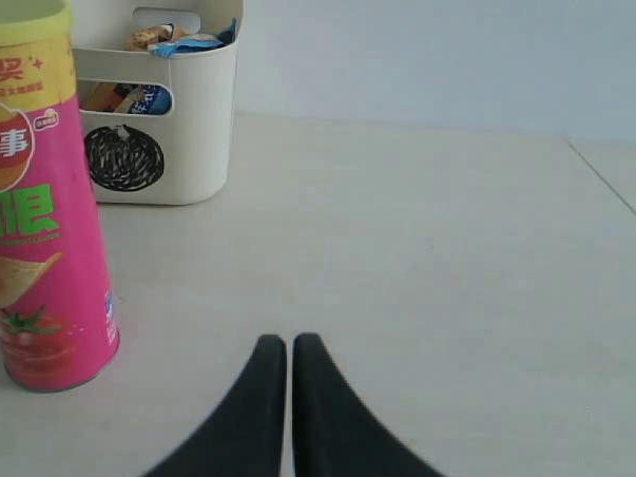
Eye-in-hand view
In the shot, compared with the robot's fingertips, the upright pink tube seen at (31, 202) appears higher.
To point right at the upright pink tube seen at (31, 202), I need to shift 120mm to the left and 1mm up.
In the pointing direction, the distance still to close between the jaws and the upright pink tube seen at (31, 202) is 130mm.
